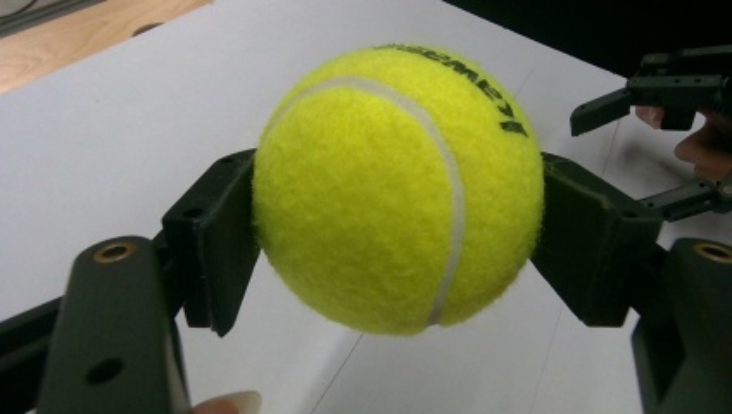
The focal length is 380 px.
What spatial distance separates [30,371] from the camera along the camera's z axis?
6.4 centimetres

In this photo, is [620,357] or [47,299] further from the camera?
[620,357]

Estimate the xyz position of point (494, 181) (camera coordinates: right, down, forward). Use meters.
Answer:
(0.026, -0.005, 0.075)

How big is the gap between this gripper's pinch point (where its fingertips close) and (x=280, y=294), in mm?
124

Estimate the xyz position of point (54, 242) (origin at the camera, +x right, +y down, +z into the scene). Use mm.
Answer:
(-173, 19, 207)

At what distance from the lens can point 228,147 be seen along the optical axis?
10.39 inches

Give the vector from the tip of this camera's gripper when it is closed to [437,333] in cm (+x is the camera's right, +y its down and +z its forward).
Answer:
(3.5, 7.5, 9.9)

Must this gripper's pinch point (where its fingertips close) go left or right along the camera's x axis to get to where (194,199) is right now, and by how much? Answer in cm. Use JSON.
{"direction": "left", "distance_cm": 4.2}

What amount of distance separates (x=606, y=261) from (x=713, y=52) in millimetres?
266

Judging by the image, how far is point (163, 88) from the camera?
11.43 inches

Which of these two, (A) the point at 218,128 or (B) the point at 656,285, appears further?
(A) the point at 218,128

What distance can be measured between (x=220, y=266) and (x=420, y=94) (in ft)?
0.179

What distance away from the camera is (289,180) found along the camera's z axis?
0.262 feet

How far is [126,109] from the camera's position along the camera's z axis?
273 millimetres

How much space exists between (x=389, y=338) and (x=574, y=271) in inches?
5.16

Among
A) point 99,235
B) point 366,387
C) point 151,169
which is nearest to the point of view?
point 366,387

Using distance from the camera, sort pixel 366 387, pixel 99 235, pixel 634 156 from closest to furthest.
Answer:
pixel 366 387
pixel 99 235
pixel 634 156

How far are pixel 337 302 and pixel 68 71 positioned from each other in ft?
1.079

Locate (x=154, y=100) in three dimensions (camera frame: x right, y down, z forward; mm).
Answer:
(-160, -81, 281)

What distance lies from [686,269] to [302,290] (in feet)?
0.247

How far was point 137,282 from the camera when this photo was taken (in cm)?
6.5

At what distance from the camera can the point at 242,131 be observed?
10.81 inches

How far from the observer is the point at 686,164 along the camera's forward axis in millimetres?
331

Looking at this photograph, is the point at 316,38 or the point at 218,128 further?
the point at 316,38

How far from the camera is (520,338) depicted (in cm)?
21.2

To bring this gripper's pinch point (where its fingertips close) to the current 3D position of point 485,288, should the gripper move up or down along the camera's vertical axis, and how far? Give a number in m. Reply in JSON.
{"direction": "down", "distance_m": 0.022}

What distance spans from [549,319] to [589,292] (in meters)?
0.158
